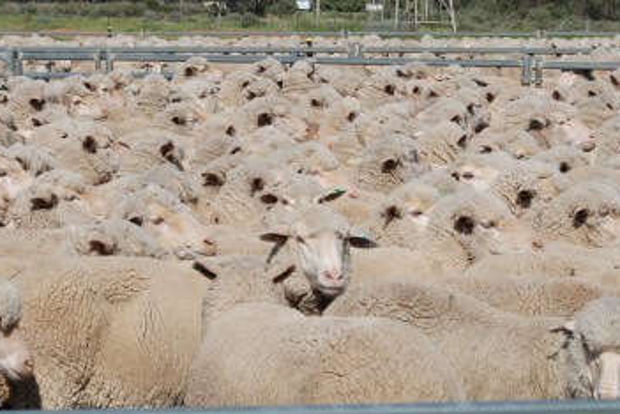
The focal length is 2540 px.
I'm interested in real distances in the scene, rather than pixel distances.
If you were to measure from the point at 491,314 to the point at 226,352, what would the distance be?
1.46 metres

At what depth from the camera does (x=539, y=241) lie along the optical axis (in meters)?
13.9

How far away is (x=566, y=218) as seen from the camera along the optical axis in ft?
49.0

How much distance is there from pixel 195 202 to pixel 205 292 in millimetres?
4781

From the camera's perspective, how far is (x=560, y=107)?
24.7m

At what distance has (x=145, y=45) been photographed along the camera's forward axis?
42.5 metres

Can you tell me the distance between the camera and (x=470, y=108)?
25596 mm

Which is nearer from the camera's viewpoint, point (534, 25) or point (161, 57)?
point (161, 57)

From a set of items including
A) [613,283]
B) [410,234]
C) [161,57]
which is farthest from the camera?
[161,57]

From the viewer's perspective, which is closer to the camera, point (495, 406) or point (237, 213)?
point (495, 406)

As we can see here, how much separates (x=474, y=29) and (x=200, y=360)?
68.1m

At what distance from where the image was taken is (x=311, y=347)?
8.15m

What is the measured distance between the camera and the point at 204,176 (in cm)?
1730

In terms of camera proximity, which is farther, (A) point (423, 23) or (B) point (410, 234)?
(A) point (423, 23)

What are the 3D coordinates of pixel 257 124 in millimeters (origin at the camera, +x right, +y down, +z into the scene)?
(-491, -762, 23532)

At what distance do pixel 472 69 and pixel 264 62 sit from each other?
24.8ft

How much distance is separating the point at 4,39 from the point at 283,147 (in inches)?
1033

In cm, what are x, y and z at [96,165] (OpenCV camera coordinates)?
(-161, -31, 1913)

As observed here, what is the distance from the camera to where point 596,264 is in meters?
12.8

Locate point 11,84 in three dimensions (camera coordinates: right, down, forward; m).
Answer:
(-3.12, -1.28, 26.44)

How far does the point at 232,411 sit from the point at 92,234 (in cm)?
873

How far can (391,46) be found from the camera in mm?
40278

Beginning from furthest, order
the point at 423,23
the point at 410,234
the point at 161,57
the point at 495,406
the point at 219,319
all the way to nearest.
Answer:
the point at 423,23, the point at 161,57, the point at 410,234, the point at 219,319, the point at 495,406
